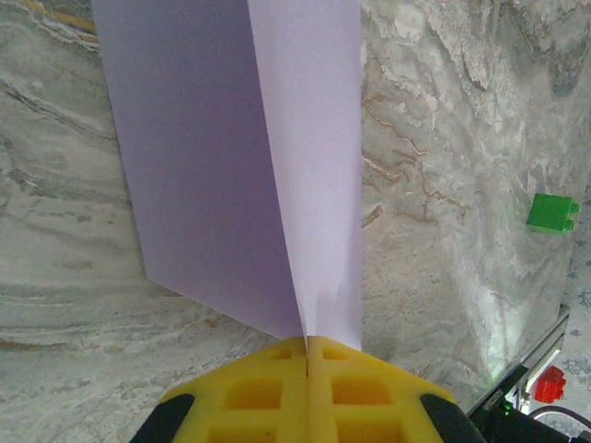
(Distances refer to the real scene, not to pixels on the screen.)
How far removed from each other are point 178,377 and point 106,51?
9.9 centimetres

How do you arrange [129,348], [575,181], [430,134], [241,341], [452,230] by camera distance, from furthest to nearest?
[575,181]
[452,230]
[430,134]
[241,341]
[129,348]

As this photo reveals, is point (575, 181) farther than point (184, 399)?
Yes

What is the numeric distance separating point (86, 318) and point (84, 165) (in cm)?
4.1

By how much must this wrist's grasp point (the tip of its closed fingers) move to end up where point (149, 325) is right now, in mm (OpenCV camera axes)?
(-47, -4, 17)

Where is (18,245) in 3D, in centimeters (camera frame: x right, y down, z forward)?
(-6.6, 0.6, 8.4)

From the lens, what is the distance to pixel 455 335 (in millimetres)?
273

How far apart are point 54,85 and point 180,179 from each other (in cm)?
3.6

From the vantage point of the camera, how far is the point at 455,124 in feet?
0.69

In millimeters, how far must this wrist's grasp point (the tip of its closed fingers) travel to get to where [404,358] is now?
156

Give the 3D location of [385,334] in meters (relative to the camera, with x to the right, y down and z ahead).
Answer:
(0.048, 0.064, 0.204)

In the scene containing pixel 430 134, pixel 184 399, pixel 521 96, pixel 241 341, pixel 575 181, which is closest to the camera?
pixel 184 399

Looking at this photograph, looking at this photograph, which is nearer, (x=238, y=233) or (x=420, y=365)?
(x=238, y=233)

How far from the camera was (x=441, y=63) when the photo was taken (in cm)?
18.9

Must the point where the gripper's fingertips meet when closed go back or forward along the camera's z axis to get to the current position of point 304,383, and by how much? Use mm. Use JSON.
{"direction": "back", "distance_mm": 26}

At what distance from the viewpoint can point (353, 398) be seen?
0.238ft

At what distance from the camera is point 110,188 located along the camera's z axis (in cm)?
9.5

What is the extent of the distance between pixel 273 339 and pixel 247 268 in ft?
0.23

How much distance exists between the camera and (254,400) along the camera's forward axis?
7.3 centimetres

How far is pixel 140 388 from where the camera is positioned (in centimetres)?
11.2

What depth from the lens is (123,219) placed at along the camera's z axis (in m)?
0.10

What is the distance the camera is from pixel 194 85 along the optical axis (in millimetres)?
77

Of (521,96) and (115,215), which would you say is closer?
(115,215)

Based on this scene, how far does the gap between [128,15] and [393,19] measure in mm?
118

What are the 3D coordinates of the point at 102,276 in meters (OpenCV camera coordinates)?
(-0.054, 0.015, 0.098)

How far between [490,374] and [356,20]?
354mm

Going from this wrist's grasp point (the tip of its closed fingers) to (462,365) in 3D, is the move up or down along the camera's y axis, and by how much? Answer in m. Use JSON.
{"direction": "down", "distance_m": 0.082}
